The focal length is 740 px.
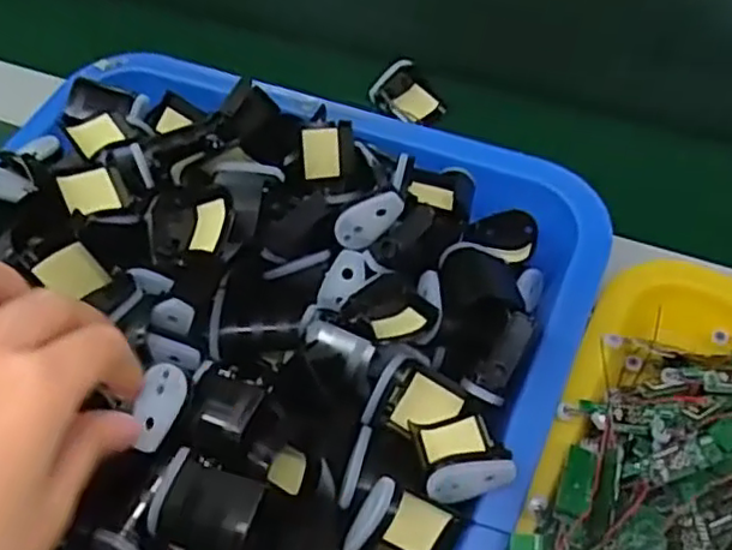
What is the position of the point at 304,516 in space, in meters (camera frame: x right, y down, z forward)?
(-0.025, 0.099, 0.303)

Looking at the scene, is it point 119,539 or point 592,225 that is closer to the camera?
point 119,539

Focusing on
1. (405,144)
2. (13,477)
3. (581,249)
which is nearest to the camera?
(13,477)

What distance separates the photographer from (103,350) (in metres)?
0.223

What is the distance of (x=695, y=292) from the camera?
1.183 ft

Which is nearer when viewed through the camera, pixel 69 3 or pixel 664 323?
pixel 664 323

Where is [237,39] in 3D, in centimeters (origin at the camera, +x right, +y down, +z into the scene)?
(-13.9, -25.5, 80.1)

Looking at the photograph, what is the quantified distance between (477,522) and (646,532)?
6.4 centimetres

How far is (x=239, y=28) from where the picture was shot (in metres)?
0.810

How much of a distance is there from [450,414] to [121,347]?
0.513 feet

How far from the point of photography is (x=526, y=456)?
31.0cm

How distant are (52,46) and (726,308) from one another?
0.600 metres

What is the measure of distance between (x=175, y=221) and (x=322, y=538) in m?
0.155

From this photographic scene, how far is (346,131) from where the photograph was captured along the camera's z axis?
39.3 centimetres

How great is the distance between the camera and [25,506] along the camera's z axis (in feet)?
0.638

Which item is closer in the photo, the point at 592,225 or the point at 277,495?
the point at 277,495

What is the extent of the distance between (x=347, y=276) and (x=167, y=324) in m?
0.087

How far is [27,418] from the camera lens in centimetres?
19.4

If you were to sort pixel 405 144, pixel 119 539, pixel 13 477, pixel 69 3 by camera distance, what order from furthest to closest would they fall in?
1. pixel 69 3
2. pixel 405 144
3. pixel 119 539
4. pixel 13 477

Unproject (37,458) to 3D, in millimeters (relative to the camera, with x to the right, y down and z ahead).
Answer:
(-87, 49, 197)

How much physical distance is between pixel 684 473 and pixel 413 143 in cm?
20.8

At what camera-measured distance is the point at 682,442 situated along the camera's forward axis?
1.043 feet

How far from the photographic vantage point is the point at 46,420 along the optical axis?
19.9 cm
